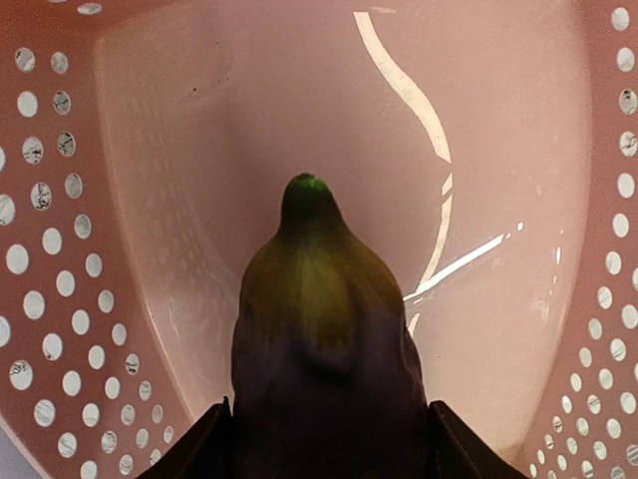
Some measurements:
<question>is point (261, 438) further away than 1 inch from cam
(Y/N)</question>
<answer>Y.</answer>
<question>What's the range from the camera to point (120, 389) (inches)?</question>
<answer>Around 4.2 inches.</answer>
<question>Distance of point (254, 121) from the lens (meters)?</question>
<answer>Around 0.107 meters.</answer>
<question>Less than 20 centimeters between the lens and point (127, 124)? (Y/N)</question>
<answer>Y.</answer>
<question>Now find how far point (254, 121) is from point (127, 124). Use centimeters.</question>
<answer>Around 5.1 centimeters.</answer>
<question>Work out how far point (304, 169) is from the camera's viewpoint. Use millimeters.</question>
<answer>Around 112 millimeters.</answer>
